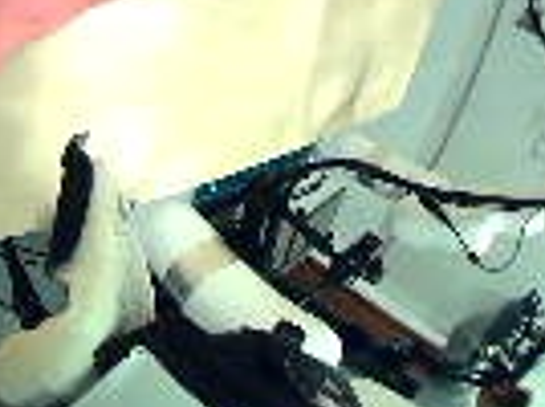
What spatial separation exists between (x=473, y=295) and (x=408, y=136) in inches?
36.14

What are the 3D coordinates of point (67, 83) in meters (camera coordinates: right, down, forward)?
(-0.172, -0.080, 0.216)

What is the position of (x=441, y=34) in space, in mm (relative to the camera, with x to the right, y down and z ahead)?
(745, -655, 1074)

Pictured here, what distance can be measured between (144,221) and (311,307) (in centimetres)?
69.1

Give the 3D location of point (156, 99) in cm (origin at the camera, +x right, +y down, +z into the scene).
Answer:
(-11.8, -9.5, 29.1)

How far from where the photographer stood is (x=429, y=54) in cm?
115.2

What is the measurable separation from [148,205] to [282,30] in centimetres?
28.6

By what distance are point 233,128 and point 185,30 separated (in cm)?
16.9

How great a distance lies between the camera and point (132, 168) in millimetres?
335

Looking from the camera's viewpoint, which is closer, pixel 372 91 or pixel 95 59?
pixel 95 59

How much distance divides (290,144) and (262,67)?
0.200m

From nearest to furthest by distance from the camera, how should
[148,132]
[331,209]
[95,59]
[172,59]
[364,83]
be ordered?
[95,59], [172,59], [148,132], [364,83], [331,209]

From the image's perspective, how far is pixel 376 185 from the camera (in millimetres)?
667

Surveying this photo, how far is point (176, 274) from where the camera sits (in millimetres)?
372

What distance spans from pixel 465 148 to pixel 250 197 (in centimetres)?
110.2

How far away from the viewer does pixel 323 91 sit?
512 mm

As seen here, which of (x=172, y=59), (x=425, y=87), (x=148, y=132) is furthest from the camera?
(x=425, y=87)

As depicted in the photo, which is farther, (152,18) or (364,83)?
(364,83)

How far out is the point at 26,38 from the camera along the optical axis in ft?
0.498

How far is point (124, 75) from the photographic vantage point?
247mm

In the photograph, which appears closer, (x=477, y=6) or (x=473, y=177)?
(x=477, y=6)

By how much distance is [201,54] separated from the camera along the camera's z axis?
0.288m

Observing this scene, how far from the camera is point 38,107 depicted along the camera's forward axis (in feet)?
0.702
